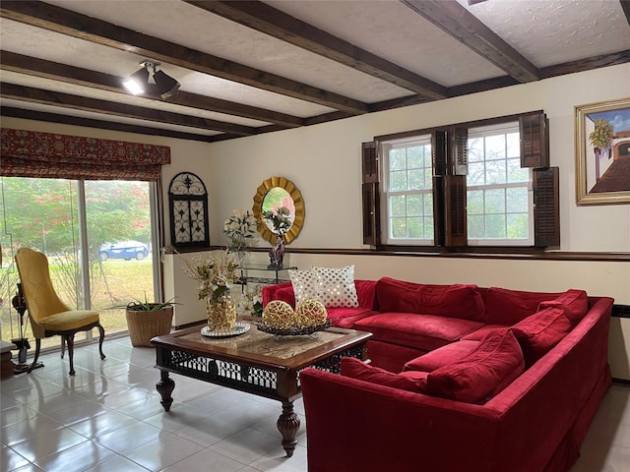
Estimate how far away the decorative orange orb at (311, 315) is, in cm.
317.8
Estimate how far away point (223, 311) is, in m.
3.352
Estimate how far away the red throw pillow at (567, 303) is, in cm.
299.2
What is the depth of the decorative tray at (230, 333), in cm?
332.6
